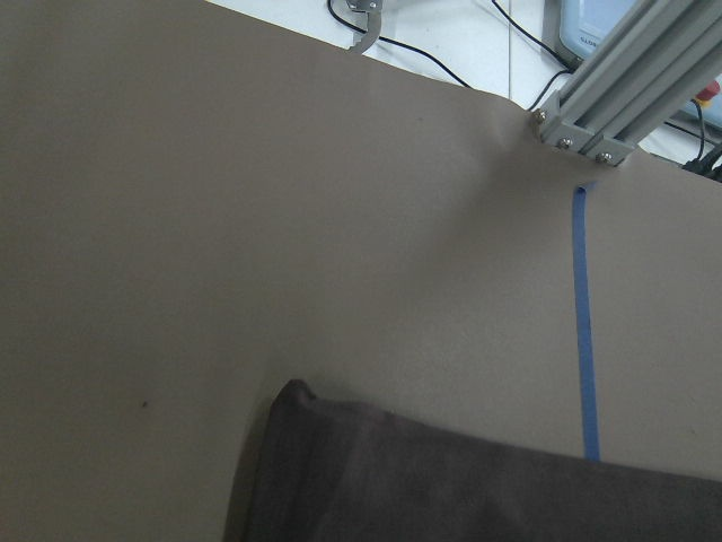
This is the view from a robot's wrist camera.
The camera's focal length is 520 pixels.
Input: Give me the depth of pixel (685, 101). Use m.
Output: It's about 0.330 m away.
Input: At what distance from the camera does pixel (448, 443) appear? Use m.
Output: 0.266 m.
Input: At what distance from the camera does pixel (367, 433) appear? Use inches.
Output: Approximately 10.1 in.
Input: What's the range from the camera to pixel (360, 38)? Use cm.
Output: It's roughly 52.9 cm from the lens.
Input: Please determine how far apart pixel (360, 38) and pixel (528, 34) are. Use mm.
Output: They're about 220 mm apart.
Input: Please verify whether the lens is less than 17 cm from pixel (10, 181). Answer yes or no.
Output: No
